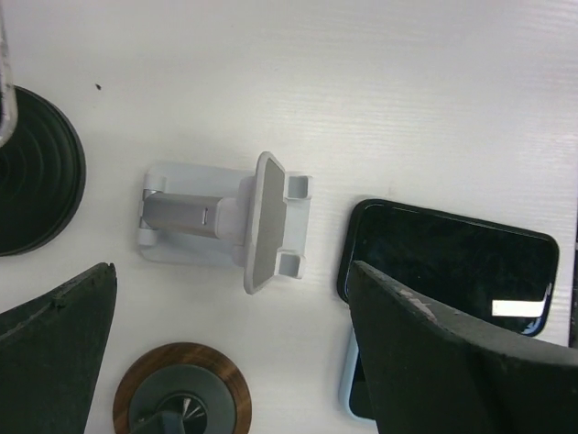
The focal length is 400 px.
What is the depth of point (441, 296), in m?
0.27
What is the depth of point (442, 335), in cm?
8.1
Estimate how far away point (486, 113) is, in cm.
28.0
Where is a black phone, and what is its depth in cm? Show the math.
Position in the image: (479, 263)
Opposite edges: (344, 246), (552, 286)
Size in pixels = sqrt((552 - 344)^2 + (286 - 246)^2) = 212 px
True size: about 15.2 cm
Distance = focal length * true size / size in pixels = 400 * 15.2 / 212 = 28.7 cm
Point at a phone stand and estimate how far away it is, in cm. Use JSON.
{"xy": [223, 217], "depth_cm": 19.9}
